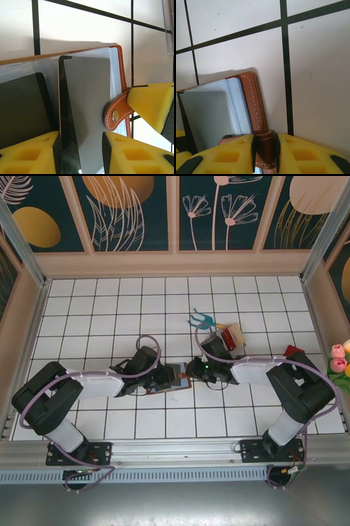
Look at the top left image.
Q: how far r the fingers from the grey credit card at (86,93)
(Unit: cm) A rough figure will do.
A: 3 cm
